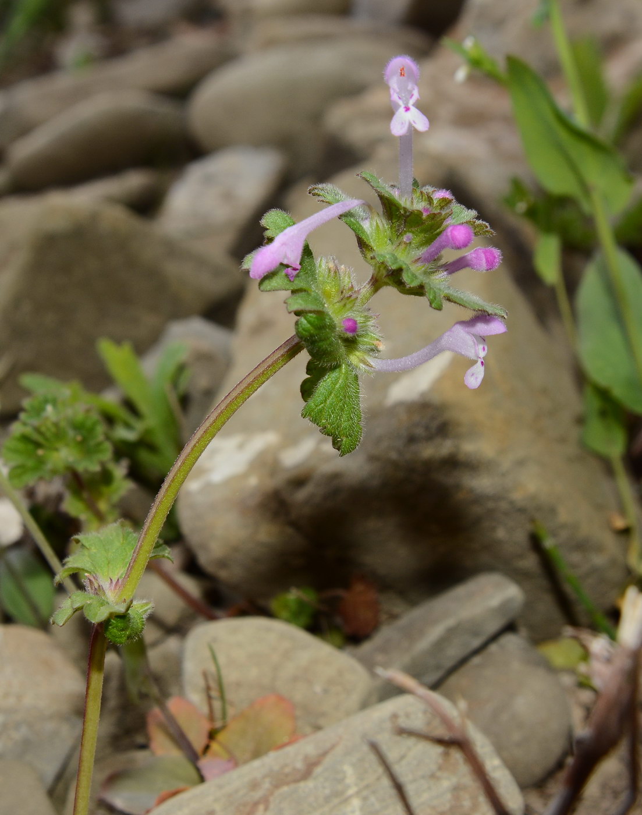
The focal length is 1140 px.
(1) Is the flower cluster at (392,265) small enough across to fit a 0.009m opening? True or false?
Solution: False.
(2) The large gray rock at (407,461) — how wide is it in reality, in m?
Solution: The large gray rock at (407,461): about 0.058m.
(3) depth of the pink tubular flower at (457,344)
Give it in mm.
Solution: 109mm, roughly.
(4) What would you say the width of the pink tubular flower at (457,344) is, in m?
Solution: Maybe 0.006m.
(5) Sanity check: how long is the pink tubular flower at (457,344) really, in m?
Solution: Around 0.013m, longest side.
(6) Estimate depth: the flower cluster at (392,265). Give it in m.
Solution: Its depth is about 0.103m.
